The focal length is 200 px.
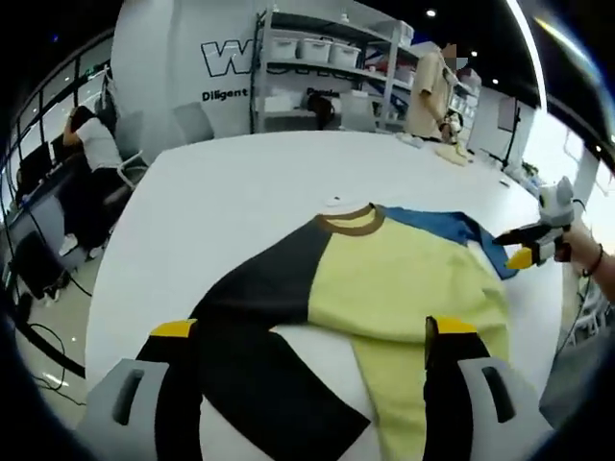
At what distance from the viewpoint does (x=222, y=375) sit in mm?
142

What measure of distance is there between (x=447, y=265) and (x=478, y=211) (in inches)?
13.58

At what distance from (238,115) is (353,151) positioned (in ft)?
6.372

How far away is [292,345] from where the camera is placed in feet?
0.607

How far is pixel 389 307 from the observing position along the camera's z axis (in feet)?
0.728

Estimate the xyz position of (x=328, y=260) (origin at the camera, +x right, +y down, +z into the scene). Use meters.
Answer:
(0.022, 0.041, 0.275)

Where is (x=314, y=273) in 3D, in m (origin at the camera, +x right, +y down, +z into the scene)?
(0.003, 0.055, 0.257)

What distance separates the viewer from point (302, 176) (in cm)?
47.8

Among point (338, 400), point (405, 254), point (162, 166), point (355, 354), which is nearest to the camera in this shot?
point (338, 400)

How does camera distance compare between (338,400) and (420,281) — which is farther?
(420,281)

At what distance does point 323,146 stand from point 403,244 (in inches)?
20.28

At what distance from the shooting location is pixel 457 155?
969mm

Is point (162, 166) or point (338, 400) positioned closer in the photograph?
point (338, 400)

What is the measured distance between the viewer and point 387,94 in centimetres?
192.6

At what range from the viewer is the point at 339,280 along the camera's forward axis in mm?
250

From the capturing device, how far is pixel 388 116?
240.8 cm

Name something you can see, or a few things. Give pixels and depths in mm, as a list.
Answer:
- white table [240, 182]: 436 mm
- garment [384, 279]: 256 mm

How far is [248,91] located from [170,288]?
7.901 feet
